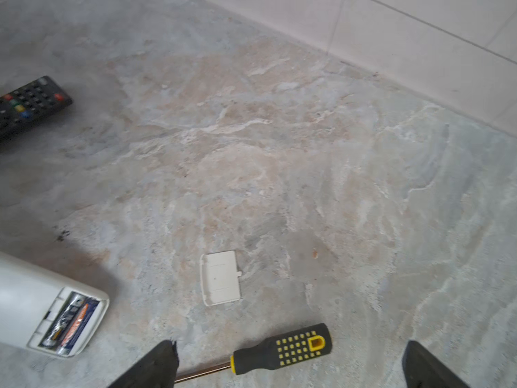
wondering how long the black-and-yellow screwdriver handle is
Answer in mm. No need to be exact.
Answer: Measured along its longest side, the black-and-yellow screwdriver handle is about 93 mm.
Measure the black remote at (x=7, y=115) to the black-and-yellow screwdriver handle at (x=292, y=347), straight line. Answer in mm. No need to be exact.
Answer: From the black remote at (x=7, y=115) to the black-and-yellow screwdriver handle at (x=292, y=347) it is 372 mm.
Is the black-and-yellow screwdriver handle or is the black remote the farther one from the camera?
Answer: Of the two, the black-and-yellow screwdriver handle and the black remote, the farther is the black remote.
